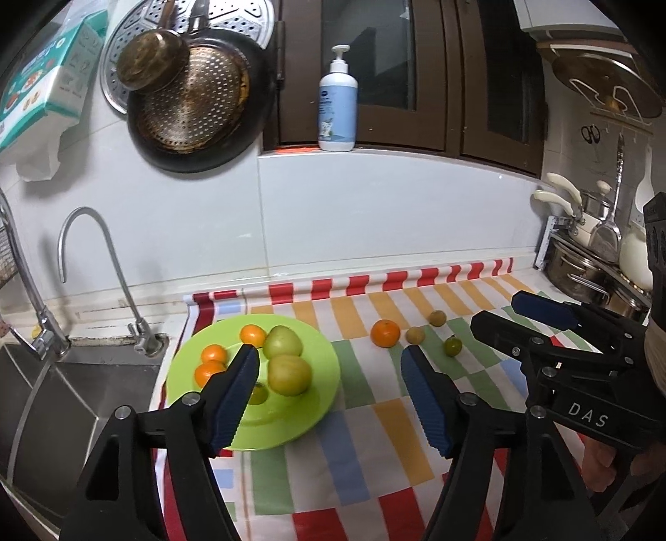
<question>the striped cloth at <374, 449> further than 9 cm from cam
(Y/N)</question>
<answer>Y</answer>
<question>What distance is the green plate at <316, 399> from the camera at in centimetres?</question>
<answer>Judging by eye, the green plate at <316, 399> is 26.0 cm from the camera.</answer>
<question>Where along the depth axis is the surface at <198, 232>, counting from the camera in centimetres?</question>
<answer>The z-distance from the camera to the surface at <198, 232> is 36.8 cm.</answer>
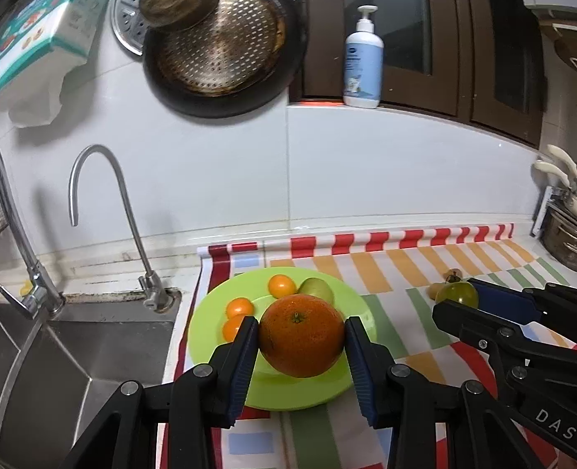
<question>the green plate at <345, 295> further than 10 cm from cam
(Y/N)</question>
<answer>Y</answer>
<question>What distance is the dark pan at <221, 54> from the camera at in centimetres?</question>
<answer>Judging by eye, the dark pan at <221, 54> is 25.2 cm from the camera.</answer>
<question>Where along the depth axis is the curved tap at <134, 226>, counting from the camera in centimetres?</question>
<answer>The z-distance from the camera to the curved tap at <134, 226> is 29.3 cm.</answer>
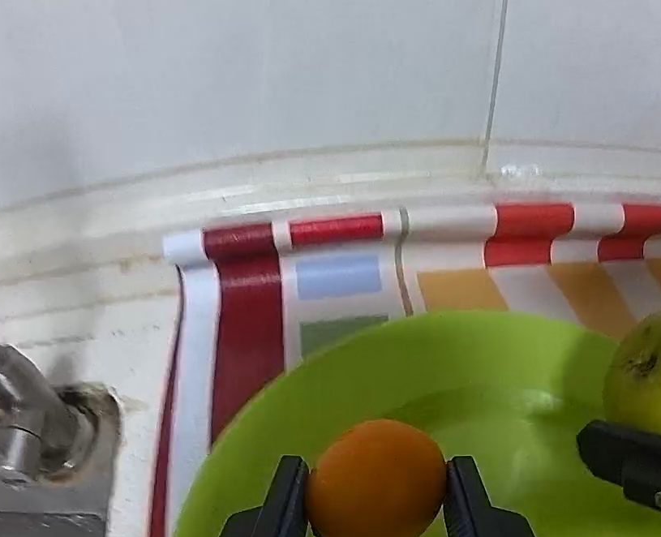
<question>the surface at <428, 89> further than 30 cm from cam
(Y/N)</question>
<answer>N</answer>
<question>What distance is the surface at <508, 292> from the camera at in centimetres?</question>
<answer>Judging by eye, the surface at <508, 292> is 23.6 cm from the camera.</answer>
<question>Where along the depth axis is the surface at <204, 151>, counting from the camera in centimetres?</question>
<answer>The z-distance from the camera to the surface at <204, 151> is 22.3 cm.</answer>
